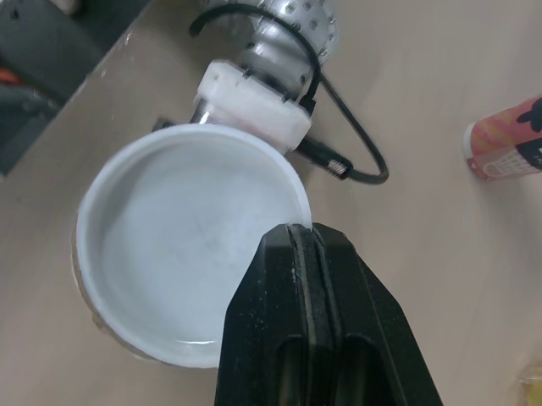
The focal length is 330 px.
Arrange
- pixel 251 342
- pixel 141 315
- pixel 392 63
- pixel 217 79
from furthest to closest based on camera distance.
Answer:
pixel 392 63 → pixel 217 79 → pixel 141 315 → pixel 251 342

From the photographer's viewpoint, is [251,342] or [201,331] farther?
[201,331]

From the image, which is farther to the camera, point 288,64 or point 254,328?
point 288,64

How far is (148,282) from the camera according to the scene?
0.101 meters

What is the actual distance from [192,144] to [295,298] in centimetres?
5.9

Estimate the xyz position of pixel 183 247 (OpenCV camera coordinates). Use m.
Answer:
(-0.029, 0.014, 0.107)

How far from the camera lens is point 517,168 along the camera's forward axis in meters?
0.302

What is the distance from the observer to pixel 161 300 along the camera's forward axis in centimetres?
10.1

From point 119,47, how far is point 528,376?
46.7 centimetres

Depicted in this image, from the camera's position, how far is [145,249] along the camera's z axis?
0.103 metres

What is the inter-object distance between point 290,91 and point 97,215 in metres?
0.135

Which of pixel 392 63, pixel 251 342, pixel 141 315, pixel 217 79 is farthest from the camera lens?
pixel 392 63

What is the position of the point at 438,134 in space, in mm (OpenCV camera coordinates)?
(161, -67, 319)

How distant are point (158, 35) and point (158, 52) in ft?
0.044

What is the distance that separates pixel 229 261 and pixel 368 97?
0.778 feet

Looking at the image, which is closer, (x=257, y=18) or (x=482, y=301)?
(x=257, y=18)

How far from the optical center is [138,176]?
0.326ft

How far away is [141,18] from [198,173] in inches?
7.82

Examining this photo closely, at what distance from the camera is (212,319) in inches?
3.99

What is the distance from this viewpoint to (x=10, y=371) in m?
0.192

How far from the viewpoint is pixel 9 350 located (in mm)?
193

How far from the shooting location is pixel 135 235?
4.01 inches

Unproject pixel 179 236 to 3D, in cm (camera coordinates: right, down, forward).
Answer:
(-3.0, 1.0, 10.7)
